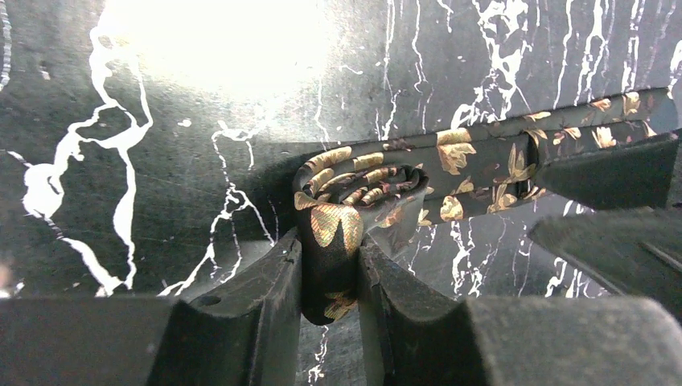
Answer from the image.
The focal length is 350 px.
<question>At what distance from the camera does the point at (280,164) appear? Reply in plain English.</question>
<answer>That's 17.1 cm.</answer>
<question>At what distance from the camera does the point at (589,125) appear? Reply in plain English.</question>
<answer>That's 26.9 cm.</answer>
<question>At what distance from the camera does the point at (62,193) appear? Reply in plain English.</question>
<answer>That's 13.3 cm.</answer>
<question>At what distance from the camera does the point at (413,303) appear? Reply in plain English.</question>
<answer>That's 7.2 cm.</answer>
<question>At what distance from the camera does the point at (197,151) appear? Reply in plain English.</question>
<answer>That's 15.2 cm.</answer>
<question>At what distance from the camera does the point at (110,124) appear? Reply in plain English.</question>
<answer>That's 13.4 cm.</answer>
